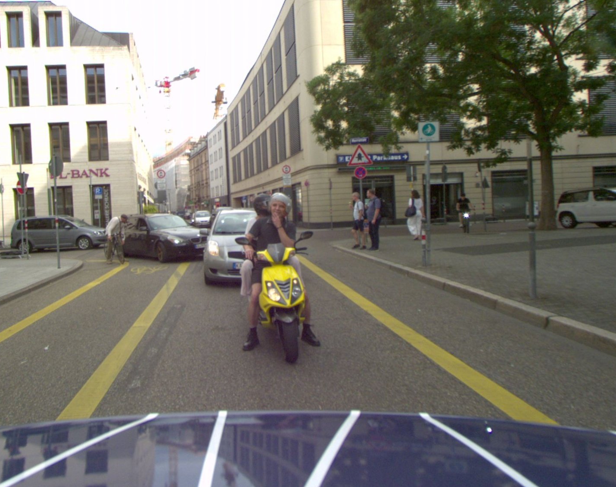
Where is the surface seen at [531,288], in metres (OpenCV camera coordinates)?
(3.40, 0.69, 7.27)

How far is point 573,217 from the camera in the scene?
19617 mm

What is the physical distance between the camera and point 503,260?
10.1m

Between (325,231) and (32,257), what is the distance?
16094mm

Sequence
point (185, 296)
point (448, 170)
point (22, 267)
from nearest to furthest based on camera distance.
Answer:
1. point (185, 296)
2. point (22, 267)
3. point (448, 170)

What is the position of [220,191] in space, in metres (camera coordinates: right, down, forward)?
(-16.51, -9.42, 69.71)

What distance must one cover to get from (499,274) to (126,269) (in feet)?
30.2

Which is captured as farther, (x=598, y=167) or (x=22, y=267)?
(x=598, y=167)

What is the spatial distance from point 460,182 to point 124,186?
22.9m

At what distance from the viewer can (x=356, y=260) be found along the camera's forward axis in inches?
478

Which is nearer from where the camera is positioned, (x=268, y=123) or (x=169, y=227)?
(x=169, y=227)

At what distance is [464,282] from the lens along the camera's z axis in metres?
7.97

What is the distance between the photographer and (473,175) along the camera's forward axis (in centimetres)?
2992

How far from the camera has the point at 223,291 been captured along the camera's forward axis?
24.9 ft

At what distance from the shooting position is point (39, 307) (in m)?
6.54

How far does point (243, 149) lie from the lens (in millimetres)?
53187

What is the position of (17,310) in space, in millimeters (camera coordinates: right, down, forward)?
(-5431, 1284, 6446)

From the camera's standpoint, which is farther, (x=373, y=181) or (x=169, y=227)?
(x=373, y=181)

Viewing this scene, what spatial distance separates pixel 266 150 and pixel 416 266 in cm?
3321

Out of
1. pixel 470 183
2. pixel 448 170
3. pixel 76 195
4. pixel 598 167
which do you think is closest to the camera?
pixel 76 195

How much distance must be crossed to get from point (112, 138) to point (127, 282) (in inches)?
695

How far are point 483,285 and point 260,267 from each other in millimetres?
4939

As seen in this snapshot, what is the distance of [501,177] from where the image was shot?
101 feet
